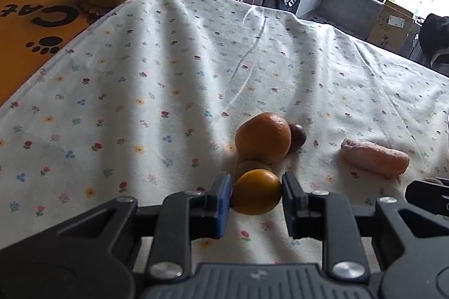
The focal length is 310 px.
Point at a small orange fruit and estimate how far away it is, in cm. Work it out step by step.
Pixel: (257, 188)
Edge pixels: (254, 215), (258, 168)
Size in the image = √((258 - 254)² + (215 - 168)²) = 47 px
True size ≈ 2.2 cm
Distance from the camera = focal length · true size / size in the image = 310 · 2.2 / 47 = 14.5 cm
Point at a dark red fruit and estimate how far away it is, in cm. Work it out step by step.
Pixel: (298, 138)
Edge pixels: (296, 151), (298, 125)
Size in the image = √((298 - 296)² + (151 - 125)²) = 26 px
True size ≈ 2.2 cm
Distance from the camera = focal length · true size / size in the image = 310 · 2.2 / 26 = 26.2 cm
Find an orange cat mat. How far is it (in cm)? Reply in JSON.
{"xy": [10, 27], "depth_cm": 29.5}
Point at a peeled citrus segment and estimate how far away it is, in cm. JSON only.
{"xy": [374, 158], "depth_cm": 26.4}
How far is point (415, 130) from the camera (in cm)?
35.2
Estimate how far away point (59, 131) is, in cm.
20.5
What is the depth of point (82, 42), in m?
0.289
